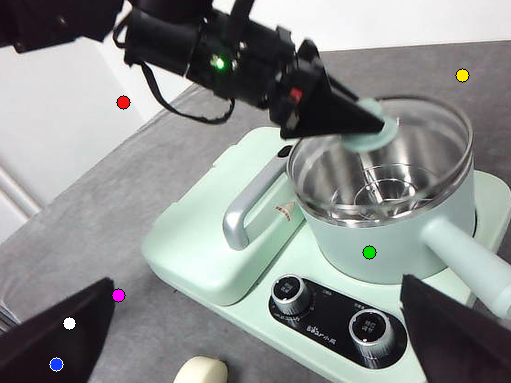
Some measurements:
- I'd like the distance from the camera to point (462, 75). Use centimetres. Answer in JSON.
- {"result_cm": 64.7}
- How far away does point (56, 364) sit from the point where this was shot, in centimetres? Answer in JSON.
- {"result_cm": 9.4}
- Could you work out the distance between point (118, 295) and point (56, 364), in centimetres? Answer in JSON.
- {"result_cm": 52.3}
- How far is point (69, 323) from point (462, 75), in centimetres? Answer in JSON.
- {"result_cm": 69.4}
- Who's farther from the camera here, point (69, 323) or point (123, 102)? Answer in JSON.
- {"result": "point (123, 102)"}
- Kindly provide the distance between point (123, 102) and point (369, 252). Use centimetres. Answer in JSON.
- {"result_cm": 151.9}
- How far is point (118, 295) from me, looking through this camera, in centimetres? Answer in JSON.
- {"result_cm": 58.4}
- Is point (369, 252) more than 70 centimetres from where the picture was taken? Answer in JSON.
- {"result": false}
